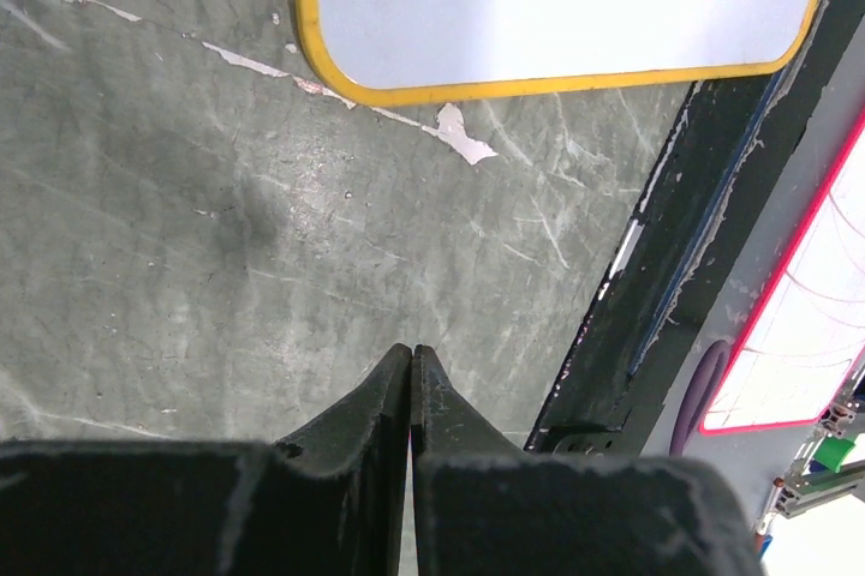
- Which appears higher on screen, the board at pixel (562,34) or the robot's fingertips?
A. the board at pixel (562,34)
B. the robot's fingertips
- A
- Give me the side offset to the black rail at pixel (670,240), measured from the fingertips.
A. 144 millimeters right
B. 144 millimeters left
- A
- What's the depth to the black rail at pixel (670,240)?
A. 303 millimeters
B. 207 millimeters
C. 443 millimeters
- A
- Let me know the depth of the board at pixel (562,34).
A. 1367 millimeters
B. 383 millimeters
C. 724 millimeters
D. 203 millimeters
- D
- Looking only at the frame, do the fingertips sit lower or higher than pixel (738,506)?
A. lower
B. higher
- B
